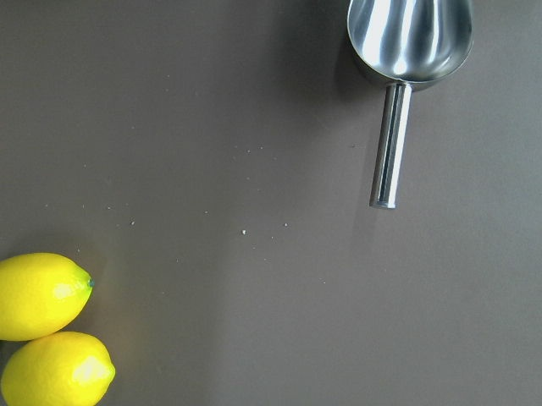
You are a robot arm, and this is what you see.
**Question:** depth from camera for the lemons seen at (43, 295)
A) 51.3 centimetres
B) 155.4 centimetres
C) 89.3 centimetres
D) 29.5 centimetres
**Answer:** D

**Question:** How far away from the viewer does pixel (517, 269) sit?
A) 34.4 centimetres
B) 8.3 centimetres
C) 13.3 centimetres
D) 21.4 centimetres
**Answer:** A

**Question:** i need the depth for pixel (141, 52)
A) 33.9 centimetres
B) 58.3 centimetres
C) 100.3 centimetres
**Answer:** A

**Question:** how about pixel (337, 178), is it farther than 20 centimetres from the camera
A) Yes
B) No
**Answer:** A

